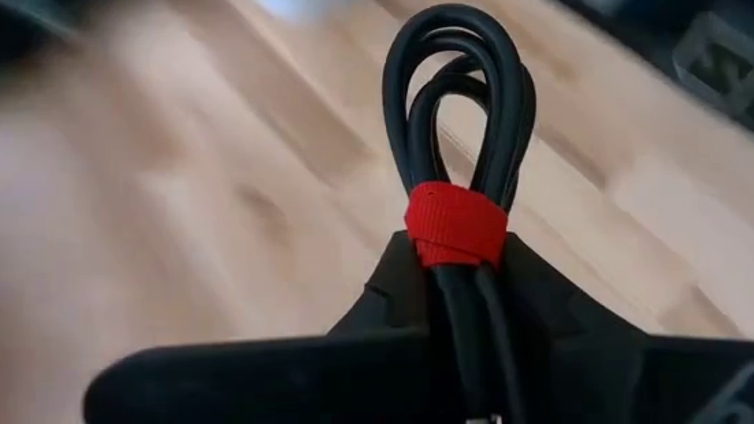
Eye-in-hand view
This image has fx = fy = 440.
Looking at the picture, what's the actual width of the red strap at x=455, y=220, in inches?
0.8
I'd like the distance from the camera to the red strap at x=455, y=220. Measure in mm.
87
